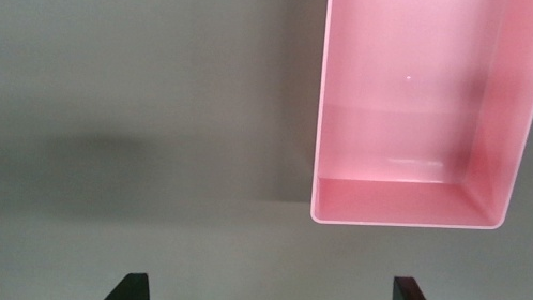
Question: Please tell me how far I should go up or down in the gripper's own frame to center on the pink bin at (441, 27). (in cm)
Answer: 15.1 cm up.

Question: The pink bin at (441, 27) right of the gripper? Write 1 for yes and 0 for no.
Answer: 1

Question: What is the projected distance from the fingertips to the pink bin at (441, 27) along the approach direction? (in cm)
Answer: 37.4 cm.

